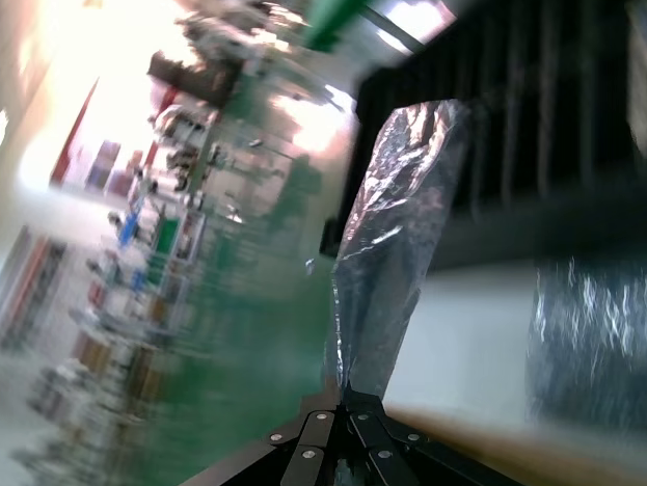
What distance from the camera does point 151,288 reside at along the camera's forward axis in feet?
17.28

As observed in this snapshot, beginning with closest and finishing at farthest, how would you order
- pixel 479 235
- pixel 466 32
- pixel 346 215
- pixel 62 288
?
pixel 479 235 → pixel 466 32 → pixel 346 215 → pixel 62 288

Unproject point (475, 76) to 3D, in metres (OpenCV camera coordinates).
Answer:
(0.194, -0.213, 0.517)

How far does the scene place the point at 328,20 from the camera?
1.69 m

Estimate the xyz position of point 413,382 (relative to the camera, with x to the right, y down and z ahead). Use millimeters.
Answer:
(131, 203, 592)

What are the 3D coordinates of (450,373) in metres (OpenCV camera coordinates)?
(0.169, 0.173, 0.542)

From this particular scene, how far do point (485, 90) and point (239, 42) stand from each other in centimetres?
600.9

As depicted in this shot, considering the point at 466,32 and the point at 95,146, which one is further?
the point at 95,146

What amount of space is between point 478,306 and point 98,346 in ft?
19.17

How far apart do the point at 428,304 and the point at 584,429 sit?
0.27m

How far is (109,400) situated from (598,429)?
587.5 cm

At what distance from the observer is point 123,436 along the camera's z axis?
5114 mm

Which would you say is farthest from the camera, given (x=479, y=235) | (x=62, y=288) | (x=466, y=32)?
(x=62, y=288)

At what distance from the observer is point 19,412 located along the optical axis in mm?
4966

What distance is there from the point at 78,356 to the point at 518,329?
6026 mm

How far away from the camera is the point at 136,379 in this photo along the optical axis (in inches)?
203.96

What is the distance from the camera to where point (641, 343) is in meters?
0.36

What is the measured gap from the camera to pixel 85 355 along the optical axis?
207.26 inches

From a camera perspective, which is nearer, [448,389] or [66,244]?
[448,389]

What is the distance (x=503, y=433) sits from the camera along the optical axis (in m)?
0.45

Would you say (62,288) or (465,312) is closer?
(465,312)

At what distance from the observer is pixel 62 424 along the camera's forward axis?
5.16 metres

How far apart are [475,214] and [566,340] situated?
16.0 centimetres
